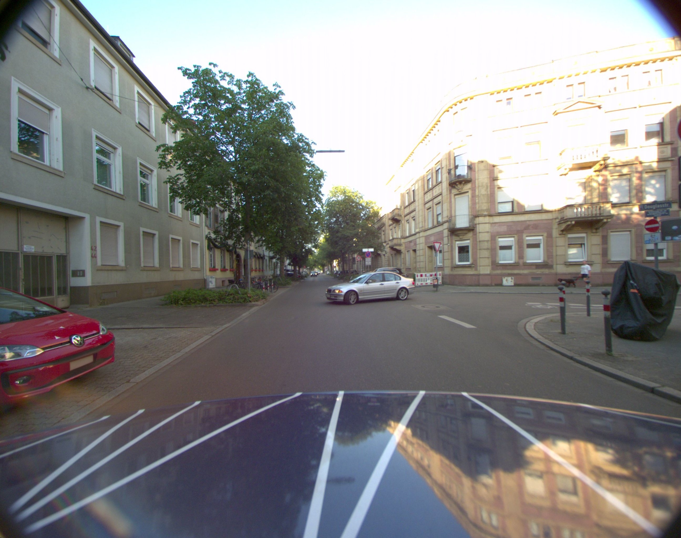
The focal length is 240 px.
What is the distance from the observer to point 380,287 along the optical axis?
10.8 meters

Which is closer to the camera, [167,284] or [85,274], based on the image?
[85,274]

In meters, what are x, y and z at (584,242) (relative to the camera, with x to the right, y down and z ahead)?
(15.81, -1.92, 15.59)

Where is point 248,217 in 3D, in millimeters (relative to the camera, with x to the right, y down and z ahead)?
(-4787, -2791, 12280)

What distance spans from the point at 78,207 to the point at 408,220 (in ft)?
84.4

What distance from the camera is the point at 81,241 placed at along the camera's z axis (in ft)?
31.6

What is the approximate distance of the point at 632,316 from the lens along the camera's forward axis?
15.3ft

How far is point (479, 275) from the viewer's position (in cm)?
1732

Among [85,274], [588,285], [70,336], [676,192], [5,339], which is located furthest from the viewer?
[676,192]

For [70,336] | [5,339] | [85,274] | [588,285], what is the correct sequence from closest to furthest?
[5,339] < [70,336] < [588,285] < [85,274]

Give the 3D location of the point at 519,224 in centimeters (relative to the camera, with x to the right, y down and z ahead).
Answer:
(1230, -328, 1661)

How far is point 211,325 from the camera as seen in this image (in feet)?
25.2

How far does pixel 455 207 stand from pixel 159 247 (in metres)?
20.3

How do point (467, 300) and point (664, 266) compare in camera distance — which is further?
point (664, 266)

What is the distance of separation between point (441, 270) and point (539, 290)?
6.65 meters

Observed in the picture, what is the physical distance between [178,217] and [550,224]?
2519 centimetres

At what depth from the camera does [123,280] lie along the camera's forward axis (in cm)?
1157

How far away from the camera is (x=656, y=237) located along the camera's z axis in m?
7.08

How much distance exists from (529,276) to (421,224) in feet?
33.5

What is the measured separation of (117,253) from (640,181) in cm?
2968

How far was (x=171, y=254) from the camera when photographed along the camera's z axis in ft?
51.5

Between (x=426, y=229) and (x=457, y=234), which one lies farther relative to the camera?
(x=426, y=229)

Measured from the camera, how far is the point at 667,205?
1441 cm
